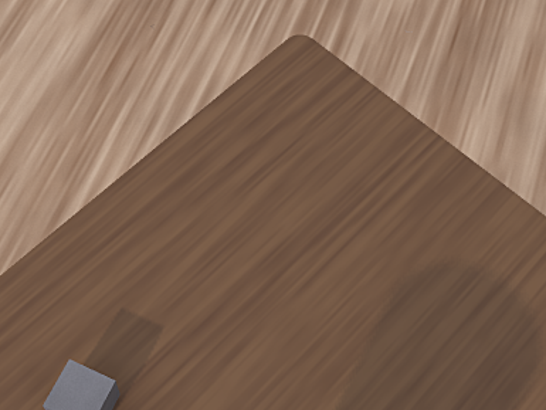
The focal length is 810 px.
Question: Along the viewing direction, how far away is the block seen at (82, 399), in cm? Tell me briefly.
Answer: The block seen at (82, 399) lies at roughly 34.1 centimeters from the camera.

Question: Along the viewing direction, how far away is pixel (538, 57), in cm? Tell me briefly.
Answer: Pixel (538, 57) lies at roughly 47.9 centimeters from the camera.

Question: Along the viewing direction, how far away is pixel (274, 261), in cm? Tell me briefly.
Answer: Pixel (274, 261) lies at roughly 40.4 centimeters from the camera.

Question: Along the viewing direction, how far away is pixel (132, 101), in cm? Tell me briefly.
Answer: Pixel (132, 101) lies at roughly 44.3 centimeters from the camera.

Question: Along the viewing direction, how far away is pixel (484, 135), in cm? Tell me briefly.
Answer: Pixel (484, 135) lies at roughly 45.0 centimeters from the camera.

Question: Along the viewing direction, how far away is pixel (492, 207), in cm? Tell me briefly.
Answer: Pixel (492, 207) lies at roughly 42.9 centimeters from the camera.

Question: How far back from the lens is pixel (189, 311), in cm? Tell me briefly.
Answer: Pixel (189, 311) lies at roughly 38.8 centimeters from the camera.

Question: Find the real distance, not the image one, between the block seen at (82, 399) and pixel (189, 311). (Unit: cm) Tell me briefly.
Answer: The direct distance between the block seen at (82, 399) and pixel (189, 311) works out to 7.0 centimeters.

